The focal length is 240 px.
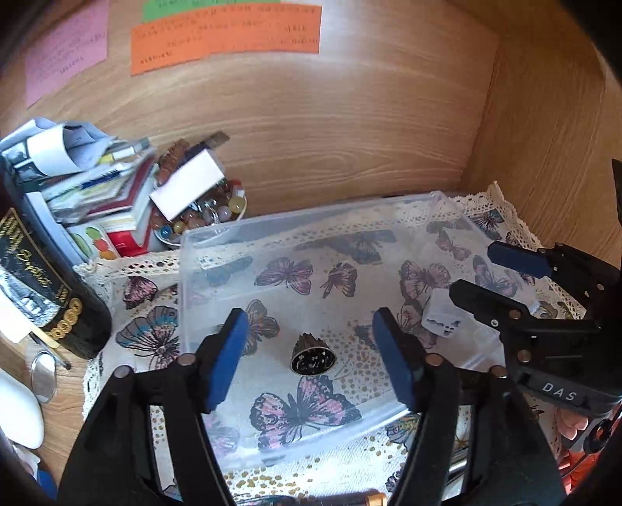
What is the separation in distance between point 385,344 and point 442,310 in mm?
111

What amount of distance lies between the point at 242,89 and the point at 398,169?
0.257 meters

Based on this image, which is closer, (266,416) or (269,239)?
(266,416)

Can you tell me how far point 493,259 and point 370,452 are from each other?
0.171 meters

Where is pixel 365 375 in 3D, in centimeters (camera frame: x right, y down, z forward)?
(4.2, 9.6, 16.6)

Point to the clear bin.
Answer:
(311,218)

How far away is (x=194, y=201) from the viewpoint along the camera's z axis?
215mm

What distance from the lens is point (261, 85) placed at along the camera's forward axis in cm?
21.0

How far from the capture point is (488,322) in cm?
9.8

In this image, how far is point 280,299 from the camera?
0.693 feet

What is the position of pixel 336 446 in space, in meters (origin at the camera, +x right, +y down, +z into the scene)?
(0.018, 0.136, 0.125)

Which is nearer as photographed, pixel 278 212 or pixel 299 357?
pixel 299 357

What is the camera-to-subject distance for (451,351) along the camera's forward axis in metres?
0.178

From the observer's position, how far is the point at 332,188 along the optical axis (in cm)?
33.5

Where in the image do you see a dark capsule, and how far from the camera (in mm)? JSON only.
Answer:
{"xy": [313, 356], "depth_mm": 155}

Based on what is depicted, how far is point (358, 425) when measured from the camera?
0.136 m

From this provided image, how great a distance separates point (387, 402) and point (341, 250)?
0.527 ft

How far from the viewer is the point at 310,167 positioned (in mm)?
303

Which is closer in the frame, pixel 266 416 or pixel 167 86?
pixel 266 416
